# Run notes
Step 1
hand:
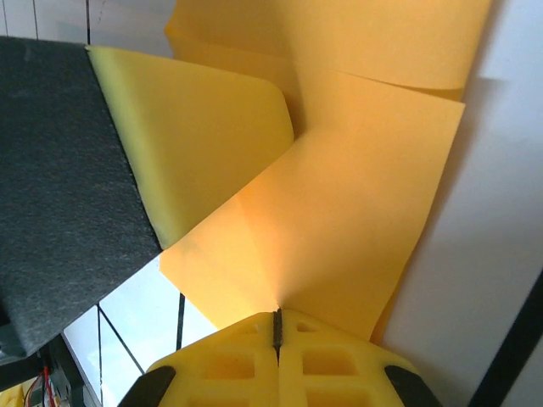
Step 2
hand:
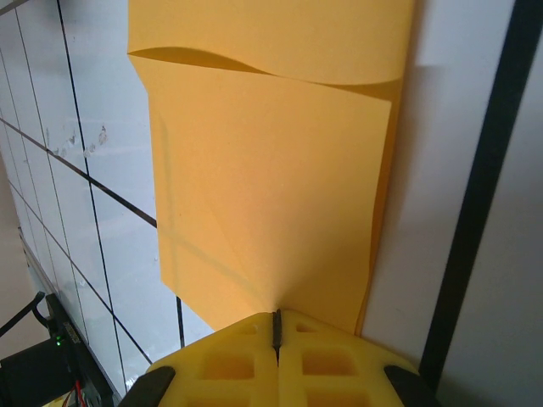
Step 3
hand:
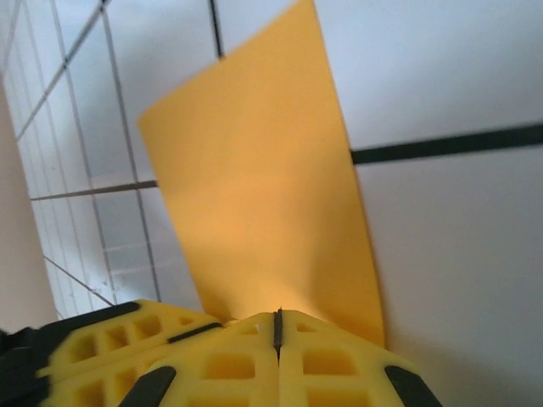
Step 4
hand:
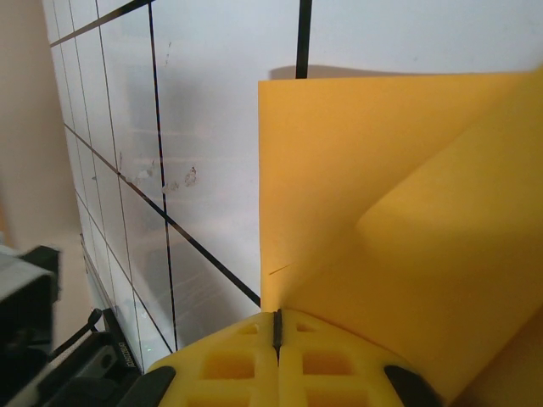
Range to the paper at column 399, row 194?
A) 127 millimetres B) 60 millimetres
B
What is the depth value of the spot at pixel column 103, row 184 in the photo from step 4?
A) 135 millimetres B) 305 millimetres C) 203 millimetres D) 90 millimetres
B
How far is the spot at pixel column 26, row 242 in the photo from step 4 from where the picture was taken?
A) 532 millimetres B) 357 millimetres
A
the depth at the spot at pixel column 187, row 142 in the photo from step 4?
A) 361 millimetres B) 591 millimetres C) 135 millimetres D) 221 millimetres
C
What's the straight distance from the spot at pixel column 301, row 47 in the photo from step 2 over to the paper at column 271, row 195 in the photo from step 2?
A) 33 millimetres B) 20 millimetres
A
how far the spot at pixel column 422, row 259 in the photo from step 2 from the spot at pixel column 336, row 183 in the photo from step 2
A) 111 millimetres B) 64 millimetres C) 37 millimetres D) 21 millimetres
D
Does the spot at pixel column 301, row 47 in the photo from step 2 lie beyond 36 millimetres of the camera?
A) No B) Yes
B
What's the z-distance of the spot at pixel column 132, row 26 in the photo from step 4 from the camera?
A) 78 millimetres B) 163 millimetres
B
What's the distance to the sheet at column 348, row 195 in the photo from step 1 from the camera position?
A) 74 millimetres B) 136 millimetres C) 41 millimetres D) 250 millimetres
A
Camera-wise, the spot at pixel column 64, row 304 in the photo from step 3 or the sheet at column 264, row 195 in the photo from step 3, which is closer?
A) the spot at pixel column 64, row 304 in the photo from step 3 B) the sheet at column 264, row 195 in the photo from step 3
B
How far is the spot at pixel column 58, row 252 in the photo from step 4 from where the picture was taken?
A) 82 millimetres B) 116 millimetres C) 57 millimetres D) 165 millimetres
B
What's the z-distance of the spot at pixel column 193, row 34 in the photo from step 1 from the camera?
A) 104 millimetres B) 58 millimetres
A
